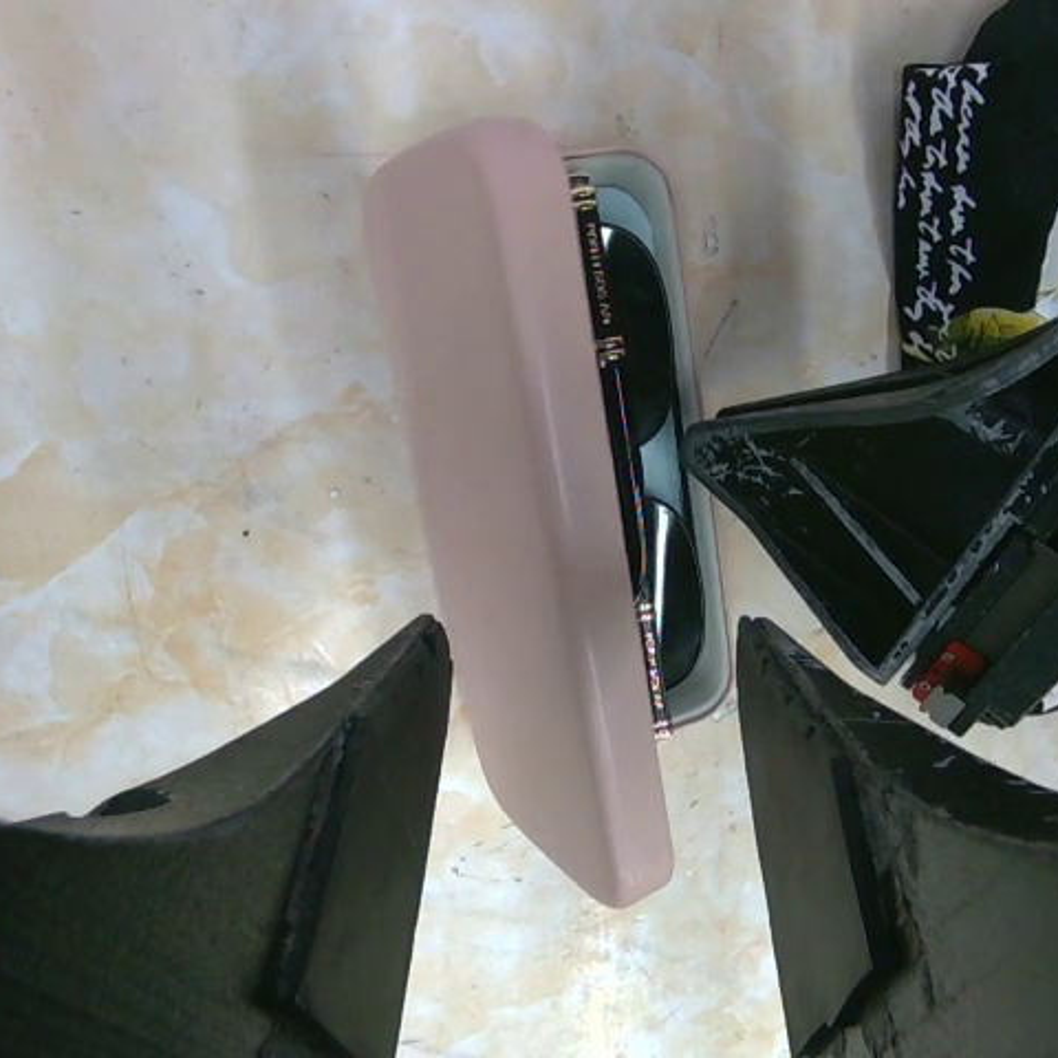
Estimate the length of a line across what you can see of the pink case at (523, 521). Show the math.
Actual size ≈ 15.6 cm
Edge pixels: (453, 132), (591, 893)
Size in pixels = √((591 - 453)² + (893 - 132)²) = 773 px
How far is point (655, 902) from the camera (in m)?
0.288
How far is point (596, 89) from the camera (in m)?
0.224
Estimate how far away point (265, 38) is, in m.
0.195
